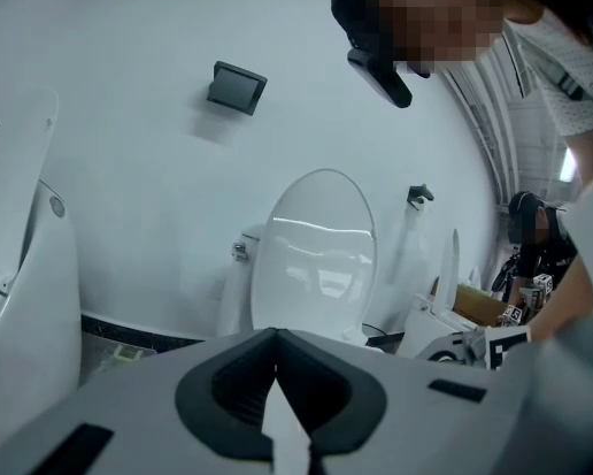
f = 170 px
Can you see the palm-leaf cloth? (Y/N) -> N
Tell me how far into the scene the spot at (362, 162) sits, measured from the camera. -> 77.7 cm
Check whether the distance from the camera to the toilet at (318, 258) exceeds 21 cm. (Y/N) -> Y
